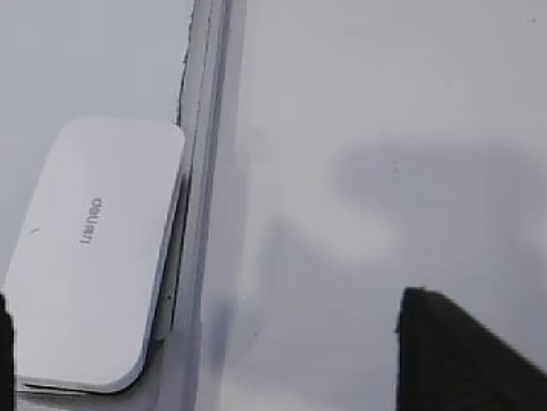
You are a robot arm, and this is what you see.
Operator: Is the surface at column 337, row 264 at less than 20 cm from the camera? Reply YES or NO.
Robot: NO
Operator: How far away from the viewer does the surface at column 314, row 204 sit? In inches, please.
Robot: about 14.6 in
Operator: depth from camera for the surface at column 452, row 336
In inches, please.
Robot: about 4.0 in
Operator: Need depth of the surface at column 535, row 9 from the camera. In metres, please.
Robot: about 0.450 m
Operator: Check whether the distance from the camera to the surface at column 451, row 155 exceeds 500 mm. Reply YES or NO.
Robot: NO
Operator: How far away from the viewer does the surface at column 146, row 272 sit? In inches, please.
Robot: about 11.8 in
